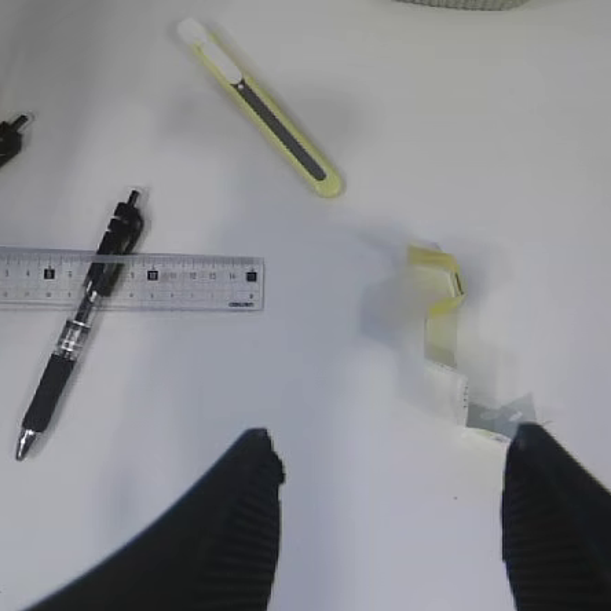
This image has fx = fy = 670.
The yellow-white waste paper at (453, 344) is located 238 millimeters from the end effector's fingertips.
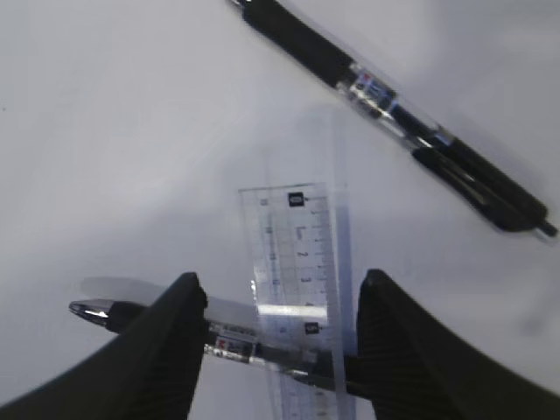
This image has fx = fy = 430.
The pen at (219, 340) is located 58 millimeters from the end effector's fingertips.
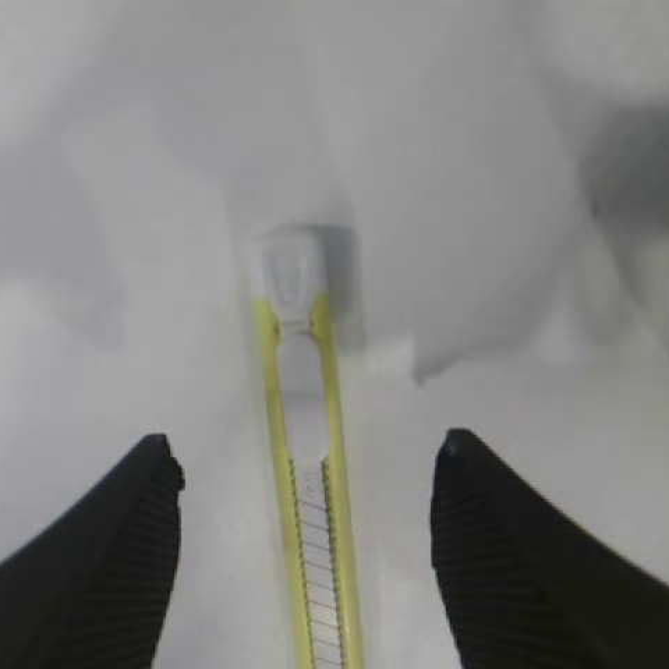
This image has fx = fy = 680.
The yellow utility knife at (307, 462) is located 20 millimeters from the end effector's fingertips.
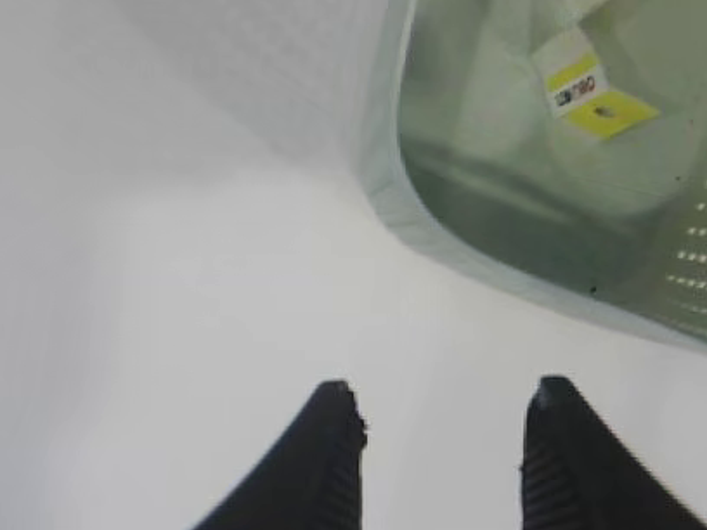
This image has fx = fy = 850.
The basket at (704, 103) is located 236 millimeters from the end effector's fingertips.
